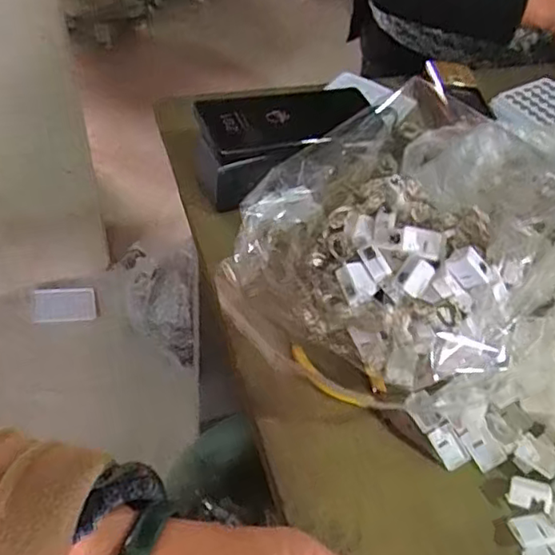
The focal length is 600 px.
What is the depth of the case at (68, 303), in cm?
131.6
